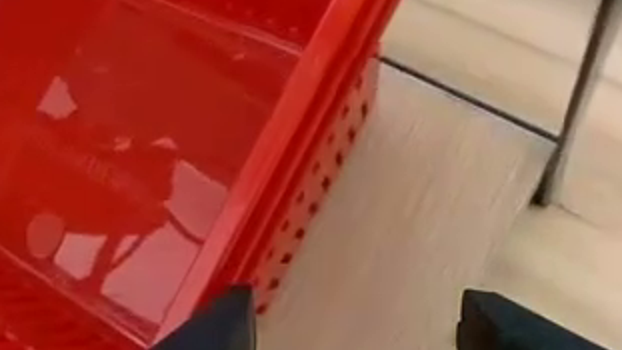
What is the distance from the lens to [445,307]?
170 millimetres

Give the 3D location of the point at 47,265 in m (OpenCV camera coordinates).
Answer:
(-0.079, 0.027, 0.191)

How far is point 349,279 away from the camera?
0.178 meters

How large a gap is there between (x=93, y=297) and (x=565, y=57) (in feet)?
0.564

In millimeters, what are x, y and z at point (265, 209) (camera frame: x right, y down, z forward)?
(-9, 7, 124)

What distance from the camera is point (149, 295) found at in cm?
18.1

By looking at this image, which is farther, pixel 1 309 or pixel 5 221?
pixel 5 221

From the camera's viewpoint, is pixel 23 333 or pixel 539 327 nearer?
pixel 539 327

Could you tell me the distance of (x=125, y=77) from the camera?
7.76 inches

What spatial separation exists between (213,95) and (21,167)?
6.6 centimetres

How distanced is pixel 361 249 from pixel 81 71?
0.103 meters

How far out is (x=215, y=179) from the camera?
7.27 inches

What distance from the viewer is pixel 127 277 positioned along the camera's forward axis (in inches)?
7.22

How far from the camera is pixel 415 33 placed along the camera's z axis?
0.798 ft

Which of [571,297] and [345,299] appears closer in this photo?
[345,299]

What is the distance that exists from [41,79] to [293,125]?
0.389 feet

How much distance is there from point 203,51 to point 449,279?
0.095 meters

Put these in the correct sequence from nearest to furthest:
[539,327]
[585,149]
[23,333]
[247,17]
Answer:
[539,327], [23,333], [247,17], [585,149]

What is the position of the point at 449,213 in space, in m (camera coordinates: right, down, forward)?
(0.037, 0.010, 0.176)

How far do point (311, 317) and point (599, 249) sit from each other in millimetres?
95

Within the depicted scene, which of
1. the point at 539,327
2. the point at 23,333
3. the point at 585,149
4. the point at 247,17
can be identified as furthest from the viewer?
the point at 585,149

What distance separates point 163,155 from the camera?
189 millimetres

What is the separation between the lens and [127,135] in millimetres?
194
